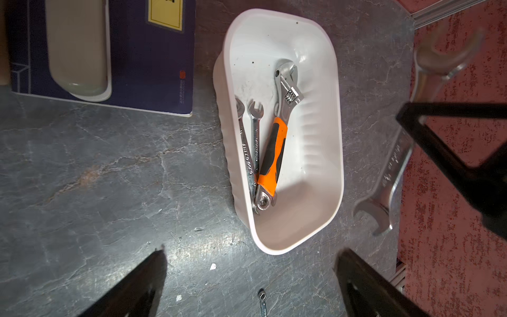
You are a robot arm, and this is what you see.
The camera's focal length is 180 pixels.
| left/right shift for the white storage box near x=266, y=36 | 0.7 in to the right |
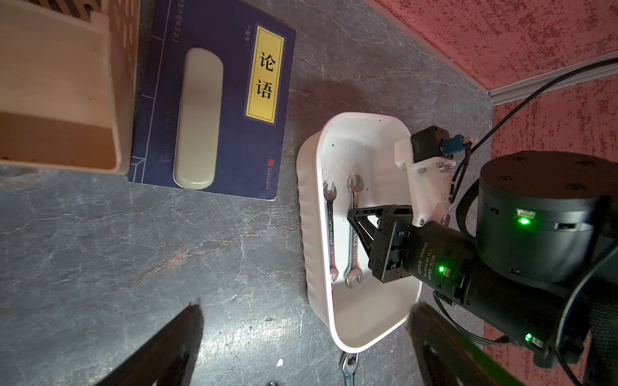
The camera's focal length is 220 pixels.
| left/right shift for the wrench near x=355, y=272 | 2.8 in to the right |
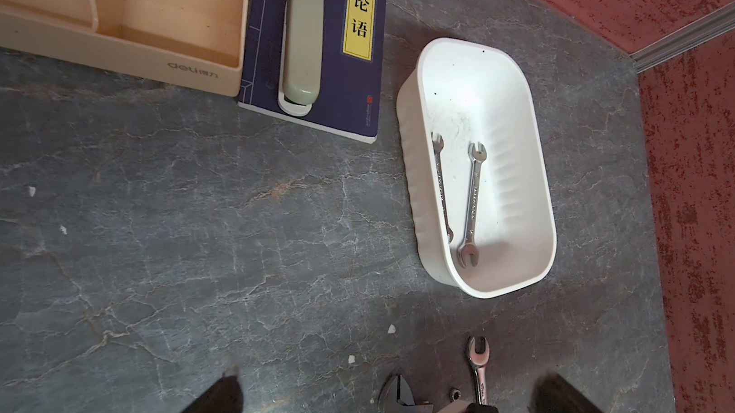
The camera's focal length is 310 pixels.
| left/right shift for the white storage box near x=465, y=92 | 3.9 in to the right |
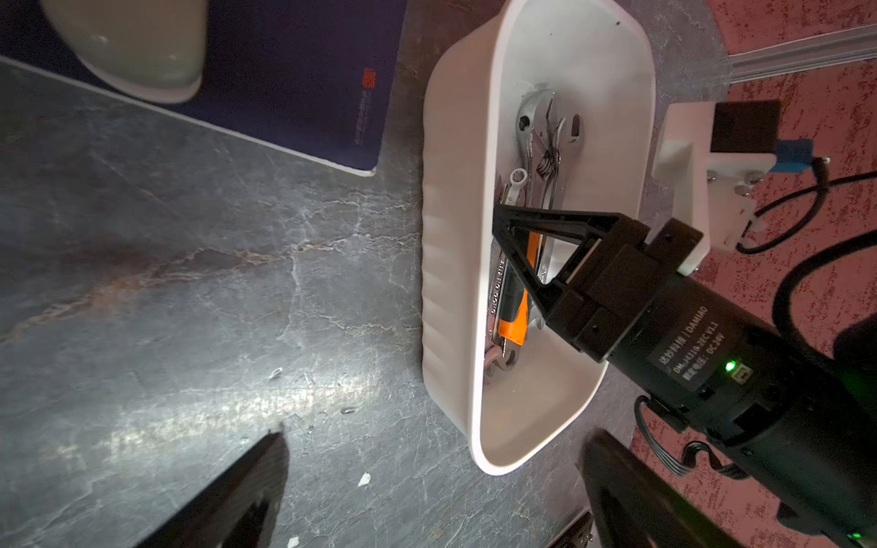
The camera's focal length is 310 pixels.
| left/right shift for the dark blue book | 2.2 in to the left |
